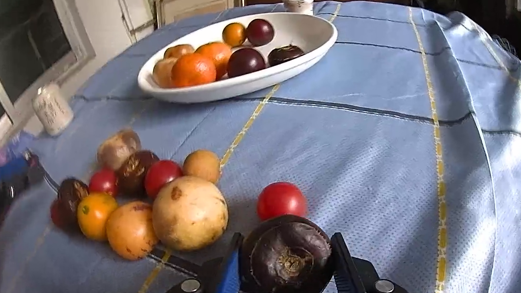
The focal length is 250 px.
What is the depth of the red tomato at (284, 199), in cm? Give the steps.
Physical size: about 2.6 cm
Edge pixels: (257, 202), (304, 198)
Size in the image = sqrt((304 - 257)^2 + (202 - 198)^2) = 47 px
Depth = focal length * physical size / size in the image = 250 * 2.6 / 47 = 13.8 cm
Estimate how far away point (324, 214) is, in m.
0.145
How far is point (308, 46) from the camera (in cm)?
28.9
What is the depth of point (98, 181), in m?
0.157
